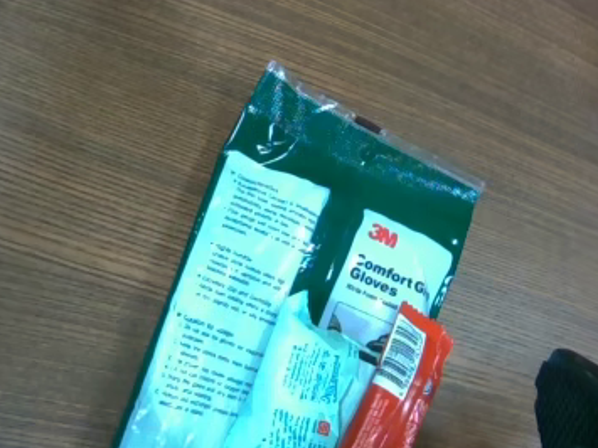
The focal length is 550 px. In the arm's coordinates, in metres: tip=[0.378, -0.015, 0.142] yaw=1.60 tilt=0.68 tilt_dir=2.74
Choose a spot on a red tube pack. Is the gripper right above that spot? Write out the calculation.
Red tube pack: at (379, 437)
Spot straight below the gripper: (138, 319)
Offset right in the picture: about 0.090 m
Offset up in the picture: about -0.044 m
Picture right, in the arm's axes = (cos(yaw), sin(yaw)) = (cos(1.60), sin(1.60)) = (-0.029, 1.000)
Picture up, in the arm's axes = (-sin(yaw), cos(yaw)) = (-1.000, -0.029)
Move = offset right * picture right + offset up * picture up = 0.090 * (-0.029, 1.000) + (-0.044) * (-1.000, -0.029) = (0.041, 0.091) m
Target = tip + move = (0.378, -0.015) + (0.041, 0.091) = (0.419, 0.076) m
Distance to move = sqrt(0.041^2 + 0.091^2) = 0.100 m
Lined up (within 0.02 m)? 0.100 >= 0.02, so no
